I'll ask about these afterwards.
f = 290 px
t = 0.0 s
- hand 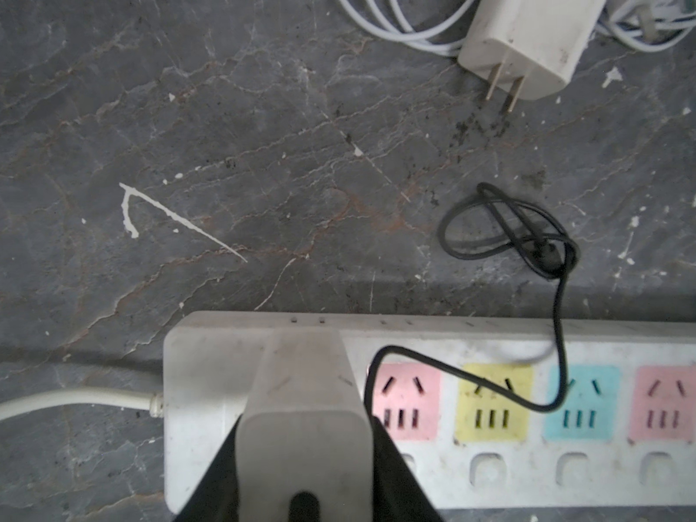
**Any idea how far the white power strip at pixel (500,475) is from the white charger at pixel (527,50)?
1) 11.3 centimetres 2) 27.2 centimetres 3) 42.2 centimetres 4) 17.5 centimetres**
4)

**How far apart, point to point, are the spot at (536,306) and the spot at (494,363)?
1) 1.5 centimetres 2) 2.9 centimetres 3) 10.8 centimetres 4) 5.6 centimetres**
4)

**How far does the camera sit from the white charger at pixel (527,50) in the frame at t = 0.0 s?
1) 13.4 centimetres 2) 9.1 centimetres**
1)

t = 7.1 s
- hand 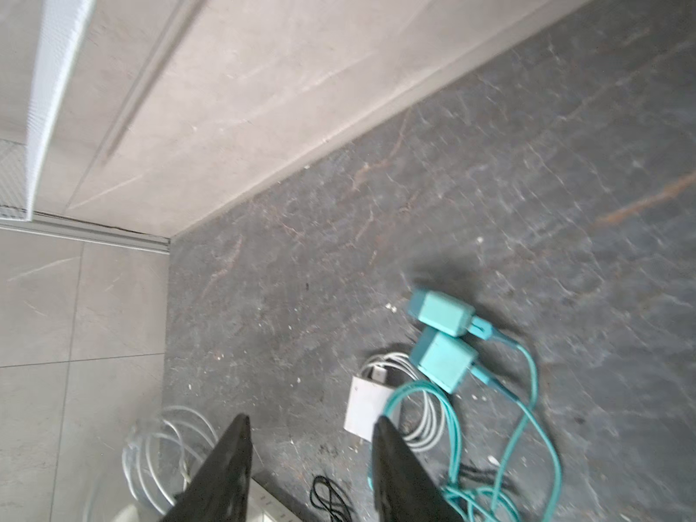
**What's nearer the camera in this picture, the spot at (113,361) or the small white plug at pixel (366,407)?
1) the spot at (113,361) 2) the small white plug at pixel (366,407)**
2)

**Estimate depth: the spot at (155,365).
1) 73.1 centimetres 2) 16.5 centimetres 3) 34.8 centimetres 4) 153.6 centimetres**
1)

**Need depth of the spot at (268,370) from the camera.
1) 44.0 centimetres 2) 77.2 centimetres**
1)

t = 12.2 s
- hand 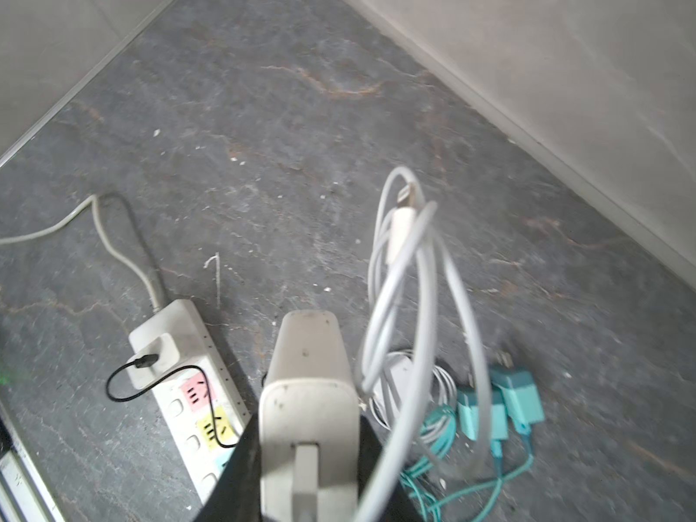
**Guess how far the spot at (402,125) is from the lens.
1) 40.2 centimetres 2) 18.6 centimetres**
1)

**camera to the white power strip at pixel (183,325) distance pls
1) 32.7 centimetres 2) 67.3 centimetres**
1)

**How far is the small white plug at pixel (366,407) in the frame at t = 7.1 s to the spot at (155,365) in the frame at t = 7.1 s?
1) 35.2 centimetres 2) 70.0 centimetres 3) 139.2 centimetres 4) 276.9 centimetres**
2)

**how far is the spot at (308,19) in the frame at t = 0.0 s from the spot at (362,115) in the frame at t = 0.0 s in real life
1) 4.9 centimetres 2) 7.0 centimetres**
1)

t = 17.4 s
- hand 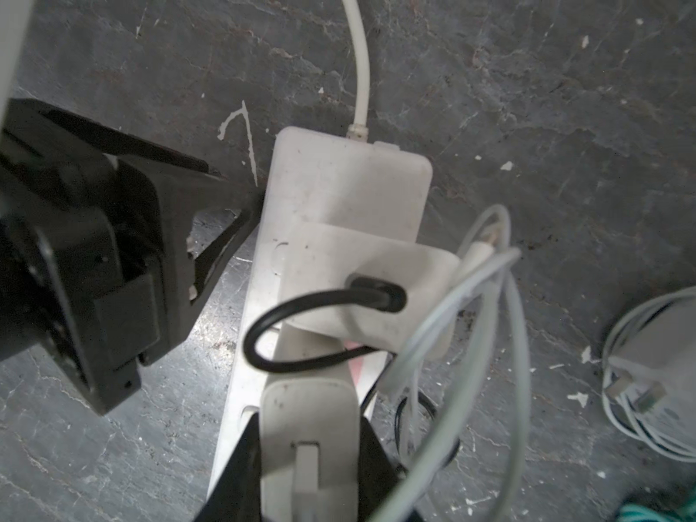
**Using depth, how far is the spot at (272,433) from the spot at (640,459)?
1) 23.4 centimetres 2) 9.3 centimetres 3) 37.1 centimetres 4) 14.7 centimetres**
1)

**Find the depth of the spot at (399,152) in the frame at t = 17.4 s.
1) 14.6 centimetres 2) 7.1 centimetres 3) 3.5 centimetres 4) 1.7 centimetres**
1)

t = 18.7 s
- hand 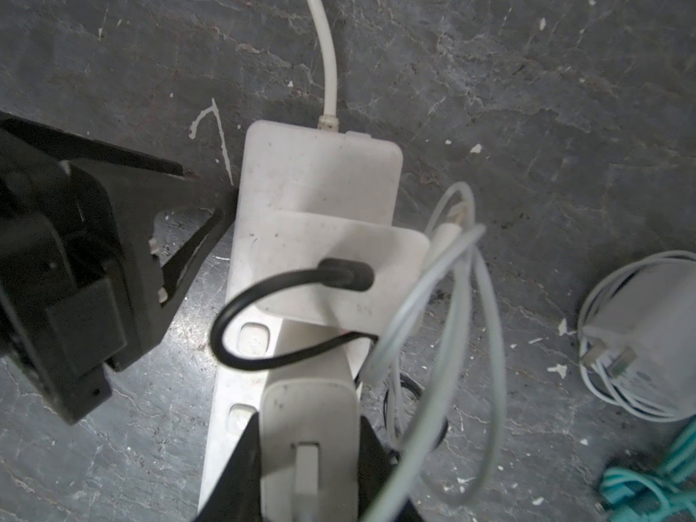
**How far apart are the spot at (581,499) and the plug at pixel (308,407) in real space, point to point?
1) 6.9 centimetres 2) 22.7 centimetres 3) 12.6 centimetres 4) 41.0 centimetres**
2)

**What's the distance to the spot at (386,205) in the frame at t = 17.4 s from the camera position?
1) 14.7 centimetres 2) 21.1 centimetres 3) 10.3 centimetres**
1)

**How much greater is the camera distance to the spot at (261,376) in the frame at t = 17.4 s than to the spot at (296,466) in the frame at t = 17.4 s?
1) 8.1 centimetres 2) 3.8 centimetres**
1)

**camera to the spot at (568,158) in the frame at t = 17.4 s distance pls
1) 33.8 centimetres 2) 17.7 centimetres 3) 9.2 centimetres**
2)

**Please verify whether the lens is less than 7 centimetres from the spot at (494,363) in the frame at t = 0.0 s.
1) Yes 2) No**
2)

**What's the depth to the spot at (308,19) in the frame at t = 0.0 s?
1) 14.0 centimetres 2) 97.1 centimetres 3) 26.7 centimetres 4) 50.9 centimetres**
1)

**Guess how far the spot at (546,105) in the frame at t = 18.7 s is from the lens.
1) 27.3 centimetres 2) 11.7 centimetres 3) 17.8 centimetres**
3)

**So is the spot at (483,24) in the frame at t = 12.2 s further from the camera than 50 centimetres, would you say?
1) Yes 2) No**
2)

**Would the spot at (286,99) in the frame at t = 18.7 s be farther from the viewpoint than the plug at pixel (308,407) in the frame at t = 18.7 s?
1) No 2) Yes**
2)

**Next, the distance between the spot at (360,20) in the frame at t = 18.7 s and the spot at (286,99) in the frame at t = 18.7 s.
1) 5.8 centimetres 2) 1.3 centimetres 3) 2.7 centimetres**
1)

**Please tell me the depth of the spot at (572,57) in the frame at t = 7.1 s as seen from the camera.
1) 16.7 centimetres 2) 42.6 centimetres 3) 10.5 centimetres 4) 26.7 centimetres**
4)

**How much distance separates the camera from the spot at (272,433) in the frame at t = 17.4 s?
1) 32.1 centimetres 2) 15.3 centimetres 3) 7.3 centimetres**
3)

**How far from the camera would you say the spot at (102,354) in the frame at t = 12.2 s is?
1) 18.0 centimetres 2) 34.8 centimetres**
2)

